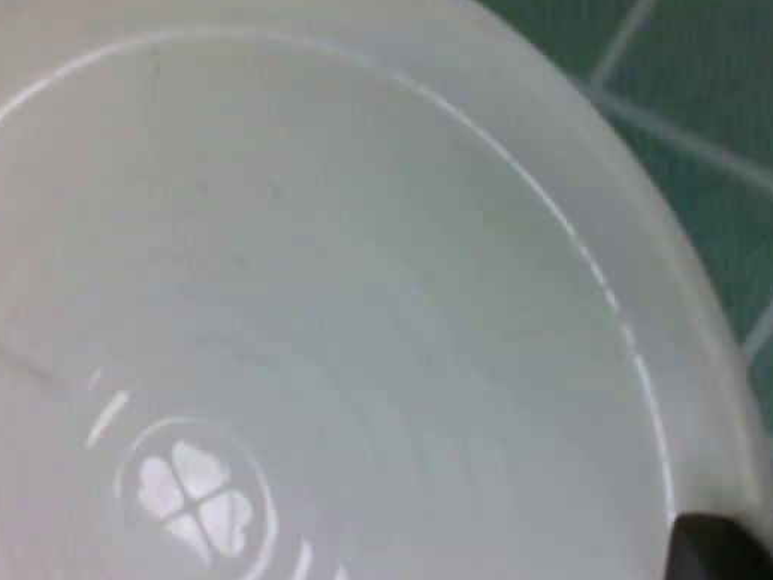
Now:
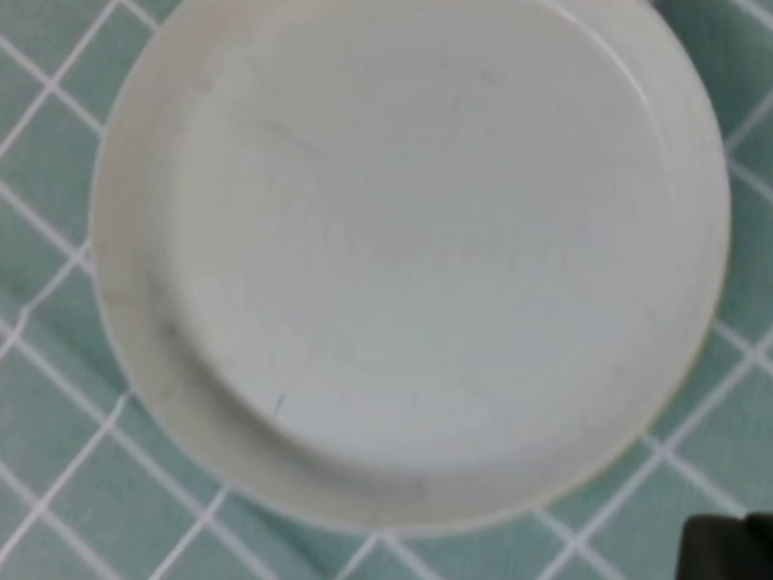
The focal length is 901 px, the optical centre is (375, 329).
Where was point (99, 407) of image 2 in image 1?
out of view
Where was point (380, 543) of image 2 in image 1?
out of view
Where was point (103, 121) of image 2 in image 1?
out of view
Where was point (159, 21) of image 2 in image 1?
out of view
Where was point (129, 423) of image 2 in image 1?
out of view
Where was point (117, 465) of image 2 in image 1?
out of view
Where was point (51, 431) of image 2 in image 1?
out of view
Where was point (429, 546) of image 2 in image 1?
out of view
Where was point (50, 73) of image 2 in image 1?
out of view
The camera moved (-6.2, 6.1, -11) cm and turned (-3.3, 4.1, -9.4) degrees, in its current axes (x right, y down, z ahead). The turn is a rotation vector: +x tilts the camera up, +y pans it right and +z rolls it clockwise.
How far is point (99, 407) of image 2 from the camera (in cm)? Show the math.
In image 1: out of view, so can't triangulate
Depth: about 33.5 cm
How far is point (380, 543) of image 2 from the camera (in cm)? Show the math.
In image 1: out of view, so can't triangulate
Depth: about 30.9 cm
